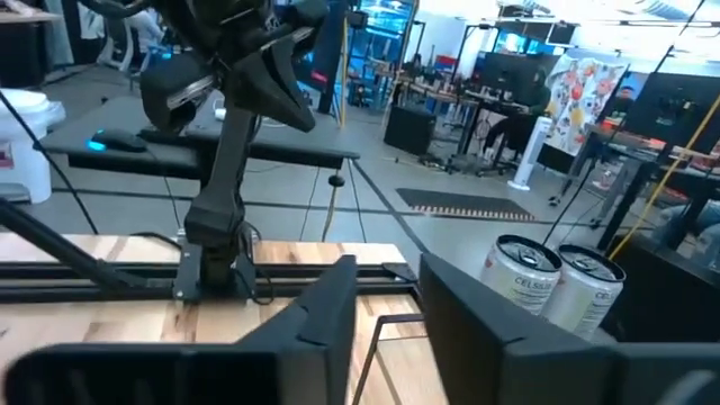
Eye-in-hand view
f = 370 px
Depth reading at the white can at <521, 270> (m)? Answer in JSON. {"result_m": 0.284}
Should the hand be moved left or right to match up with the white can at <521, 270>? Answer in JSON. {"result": "right"}
